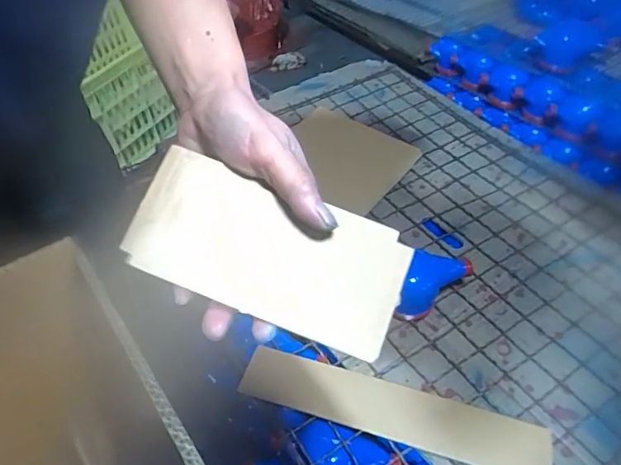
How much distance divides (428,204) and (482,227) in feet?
0.335

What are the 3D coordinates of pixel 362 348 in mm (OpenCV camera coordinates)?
(29, 64, 269)

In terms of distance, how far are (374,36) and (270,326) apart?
196.9 cm

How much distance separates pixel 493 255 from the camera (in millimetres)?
754

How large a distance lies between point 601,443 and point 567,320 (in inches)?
6.82

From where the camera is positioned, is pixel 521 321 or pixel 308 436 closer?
pixel 308 436

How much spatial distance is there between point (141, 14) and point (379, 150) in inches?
26.07

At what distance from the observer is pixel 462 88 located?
43.81 inches

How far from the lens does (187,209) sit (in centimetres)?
28.3

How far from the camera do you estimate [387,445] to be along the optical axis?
22.93 inches

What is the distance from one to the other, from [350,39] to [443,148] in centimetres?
134.8

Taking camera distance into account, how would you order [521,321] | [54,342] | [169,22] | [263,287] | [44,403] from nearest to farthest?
[263,287], [169,22], [54,342], [44,403], [521,321]

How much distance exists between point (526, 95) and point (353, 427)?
81.1 cm

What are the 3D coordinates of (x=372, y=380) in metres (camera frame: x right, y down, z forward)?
(0.078, 0.187, 0.612)

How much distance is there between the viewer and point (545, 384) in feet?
2.002

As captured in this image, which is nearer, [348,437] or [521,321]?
[348,437]

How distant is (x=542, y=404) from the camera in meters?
0.601

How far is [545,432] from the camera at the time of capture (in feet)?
1.866

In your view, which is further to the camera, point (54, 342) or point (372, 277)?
point (54, 342)

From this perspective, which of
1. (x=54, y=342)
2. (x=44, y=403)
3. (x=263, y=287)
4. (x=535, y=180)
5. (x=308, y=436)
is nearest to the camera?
(x=263, y=287)

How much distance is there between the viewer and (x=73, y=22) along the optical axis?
10.27 inches

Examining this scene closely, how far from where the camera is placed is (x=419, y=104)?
1.037 metres

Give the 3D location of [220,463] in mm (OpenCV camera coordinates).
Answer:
(-106, 272, 570)
